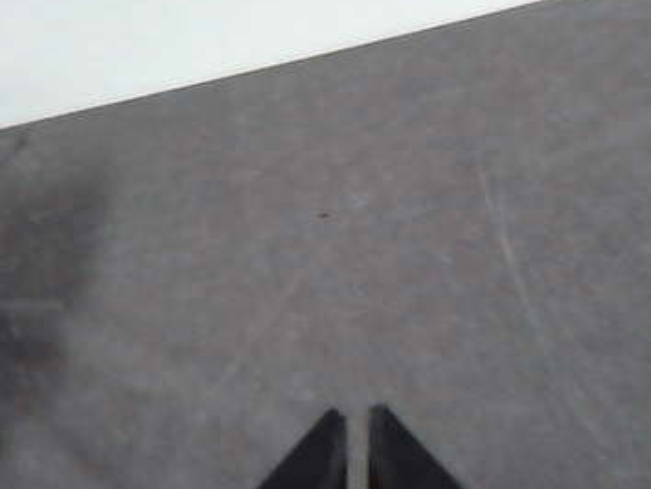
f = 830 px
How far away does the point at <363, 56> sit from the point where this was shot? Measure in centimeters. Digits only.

70.1

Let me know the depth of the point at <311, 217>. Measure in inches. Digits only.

18.3

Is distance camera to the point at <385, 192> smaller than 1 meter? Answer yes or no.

Yes

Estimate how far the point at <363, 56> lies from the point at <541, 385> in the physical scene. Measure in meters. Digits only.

0.443

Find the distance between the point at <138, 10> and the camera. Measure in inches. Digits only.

26.5

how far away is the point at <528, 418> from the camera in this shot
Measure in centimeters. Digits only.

30.3

